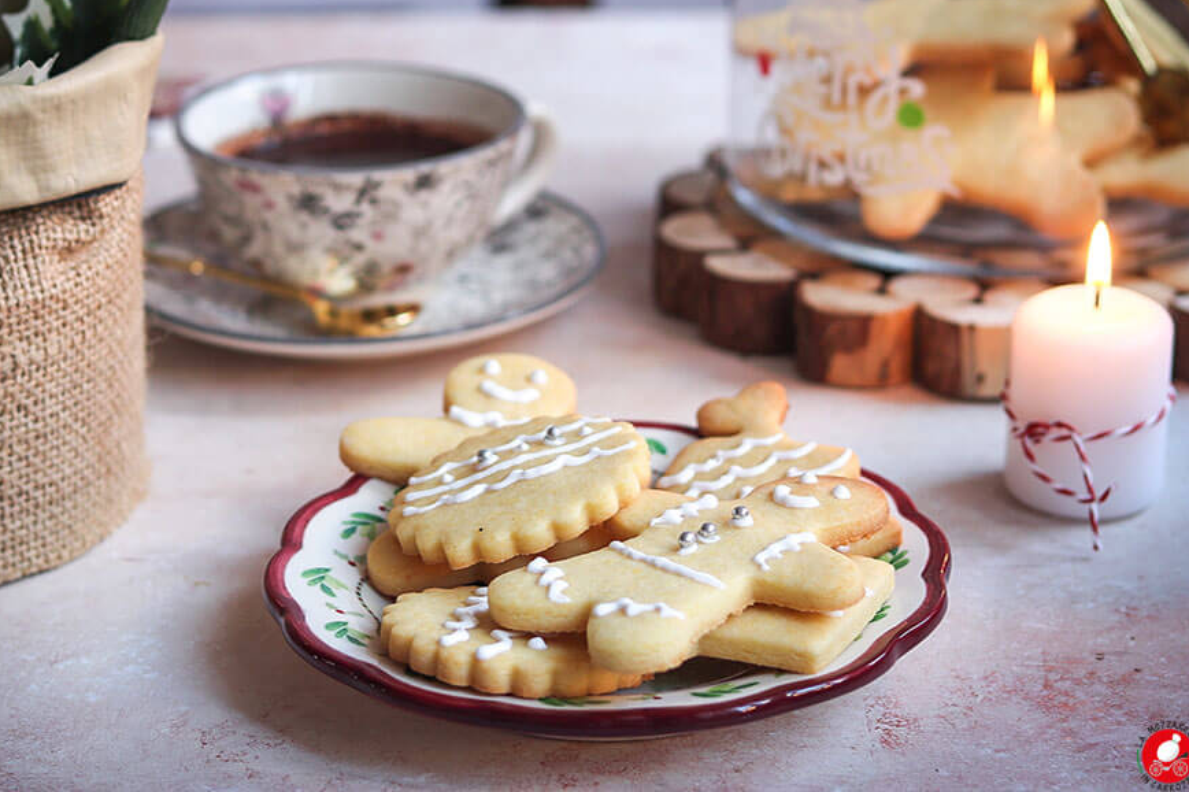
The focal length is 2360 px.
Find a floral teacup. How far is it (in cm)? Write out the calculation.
Location: (370, 199)
Endpoints: (197, 180), (548, 169)
Apparent span = √((548 − 197)² + (180 − 169)²) = 351 px
Actual span ≈ 12.1 cm
Depth = focal length × actual span ÷ apparent span = 2360 × 12.1 ÷ 351 = 81.4 cm
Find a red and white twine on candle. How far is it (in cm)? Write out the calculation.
Location: (1078, 443)
Endpoints: (1022, 452), (1169, 414)
Apparent span = √((1169 − 1022)² + (452 − 414)²) = 152 px
Actual span ≈ 4.5 cm
Depth = focal length × actual span ÷ apparent span = 2360 × 4.5 ÷ 152 = 69.9 cm
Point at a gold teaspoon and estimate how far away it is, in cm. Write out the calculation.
Location: (315, 304)
Endpoints: (143, 252), (406, 326)
Apparent span = √((406 − 143)² + (326 − 252)²) = 273 px
Actual span ≈ 9.5 cm
Depth = focal length × actual span ÷ apparent span = 2360 × 9.5 ÷ 273 = 82.1 cm
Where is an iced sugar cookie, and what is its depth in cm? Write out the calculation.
Location: (700, 573)
Endpoints: (500, 622), (886, 513)
Apparent span = √((886 − 500)² + (622 − 513)²) = 401 px
Actual span ≈ 10.2 cm
Depth = focal length × actual span ÷ apparent span = 2360 × 10.2 ÷ 401 = 60.0 cm
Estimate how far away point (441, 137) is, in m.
0.856
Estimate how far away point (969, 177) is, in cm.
80.9
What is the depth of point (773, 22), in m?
0.864
